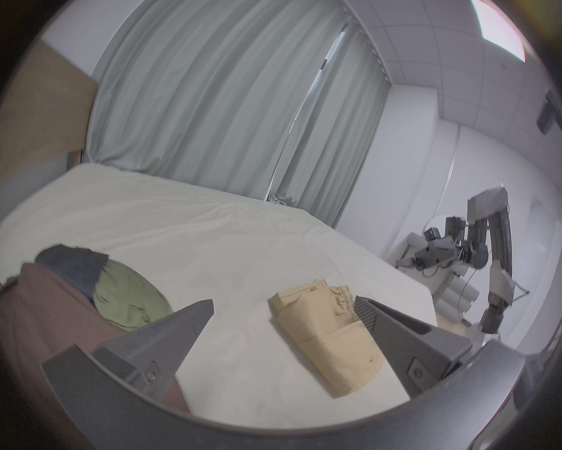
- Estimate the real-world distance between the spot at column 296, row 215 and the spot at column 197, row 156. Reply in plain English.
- Taking depth into account, the spot at column 296, row 215 and the spot at column 197, row 156 are 0.900 m apart.
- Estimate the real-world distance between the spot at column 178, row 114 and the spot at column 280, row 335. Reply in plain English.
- Taking depth into account, the spot at column 178, row 114 and the spot at column 280, row 335 are 1.160 m apart.
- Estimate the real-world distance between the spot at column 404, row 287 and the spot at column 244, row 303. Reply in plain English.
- Taking depth into account, the spot at column 404, row 287 and the spot at column 244, row 303 are 0.862 m apart.
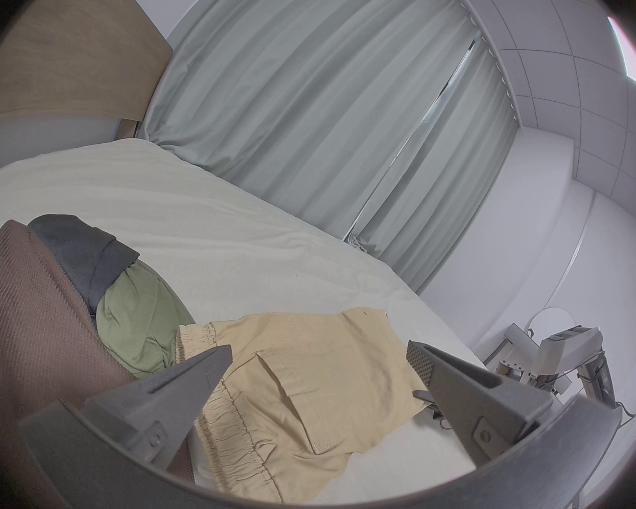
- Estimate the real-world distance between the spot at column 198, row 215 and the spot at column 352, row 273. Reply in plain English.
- Taking depth into account, the spot at column 198, row 215 and the spot at column 352, row 273 are 0.597 m apart.
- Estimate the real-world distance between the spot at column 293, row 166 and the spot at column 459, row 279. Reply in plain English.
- Taking depth into account, the spot at column 293, row 166 and the spot at column 459, row 279 are 1.967 m apart.
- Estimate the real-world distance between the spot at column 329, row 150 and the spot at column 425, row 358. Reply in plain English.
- Taking depth into account, the spot at column 329, row 150 and the spot at column 425, row 358 are 1.147 m apart.
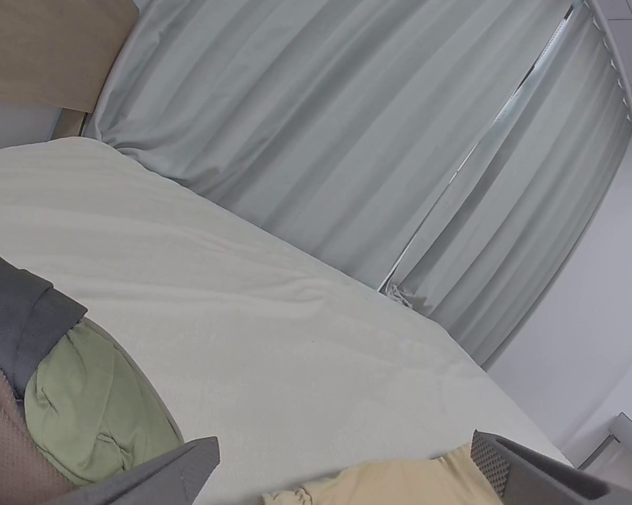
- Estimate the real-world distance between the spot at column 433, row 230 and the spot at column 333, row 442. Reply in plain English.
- Taking depth into account, the spot at column 433, row 230 and the spot at column 333, row 442 are 1.246 m apart.
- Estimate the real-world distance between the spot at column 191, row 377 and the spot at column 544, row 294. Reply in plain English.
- Taking depth into account, the spot at column 191, row 377 and the spot at column 544, row 294 are 2.357 m apart.
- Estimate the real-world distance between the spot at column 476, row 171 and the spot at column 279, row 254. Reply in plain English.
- Taking depth into account, the spot at column 476, row 171 and the spot at column 279, row 254 are 1.062 m apart.
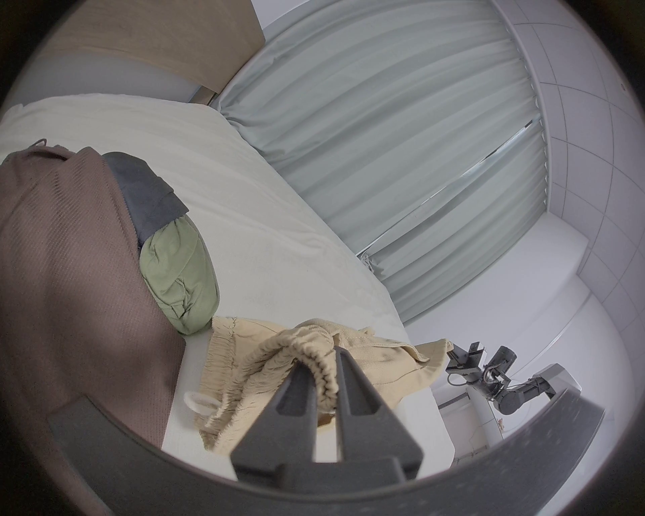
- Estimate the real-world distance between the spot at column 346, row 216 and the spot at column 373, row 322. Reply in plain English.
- Taking depth into account, the spot at column 346, row 216 and the spot at column 373, row 322 are 0.768 m apart.
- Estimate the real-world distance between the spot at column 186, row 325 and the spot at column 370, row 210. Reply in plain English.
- Taking depth into account, the spot at column 186, row 325 and the spot at column 370, row 210 are 1.217 m apart.
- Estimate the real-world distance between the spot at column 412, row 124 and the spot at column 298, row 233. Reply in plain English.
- Taking depth into account, the spot at column 412, row 124 and the spot at column 298, row 233 are 1.010 m apart.
